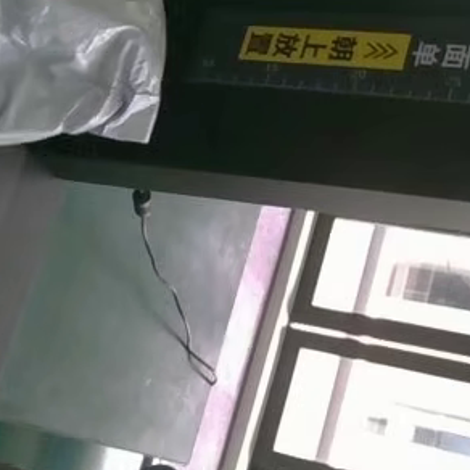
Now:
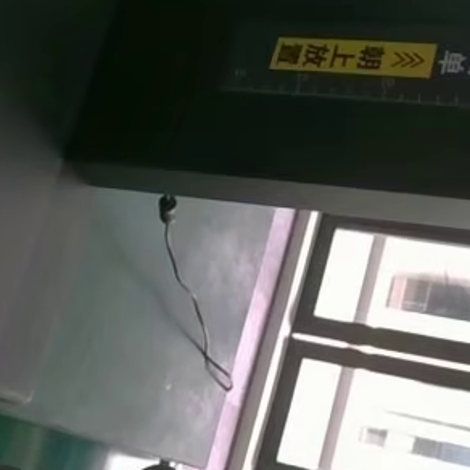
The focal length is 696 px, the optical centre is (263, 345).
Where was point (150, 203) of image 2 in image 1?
[123, 197]
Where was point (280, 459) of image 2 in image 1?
[277, 449]
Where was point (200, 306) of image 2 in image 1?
[181, 300]
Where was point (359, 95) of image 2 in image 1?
[330, 88]
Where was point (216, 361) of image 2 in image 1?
[199, 355]
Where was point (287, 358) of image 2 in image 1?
[284, 347]
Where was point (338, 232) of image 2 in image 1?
[337, 220]
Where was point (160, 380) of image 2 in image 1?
[139, 376]
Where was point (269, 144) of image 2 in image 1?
[237, 138]
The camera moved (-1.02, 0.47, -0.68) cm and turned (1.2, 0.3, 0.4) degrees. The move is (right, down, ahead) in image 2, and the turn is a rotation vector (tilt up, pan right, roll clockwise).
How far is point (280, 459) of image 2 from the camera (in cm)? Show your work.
Same point in image 1: (277, 449)
Lens distortion: small
Corrected for the turn = (277, 449) rotated by (-1.2, -0.3, -0.4) degrees = (274, 464)
Parallax in x = 274 - 280 = -6 px, too small to triangulate
Depth by eye ≈ 117.1 cm
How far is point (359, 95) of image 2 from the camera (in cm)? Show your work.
Same point in image 1: (330, 88)
Lens distortion: small
Corrected for the turn = (330, 88) rotated by (-1.2, -0.3, -0.4) degrees = (324, 104)
Parallax in x = 324 - 359 = -35 px
Pixels from centre = 324 - 263 = 61 px
Depth = (focal length · move right - pixels from centre · move ahead) / parallax = (696 · (-1.02) - 61 · (-0.68)) / (-35) = (-709.92 - (-41.48)) / (-35) = -668.44 / (-35) = 19.1 cm
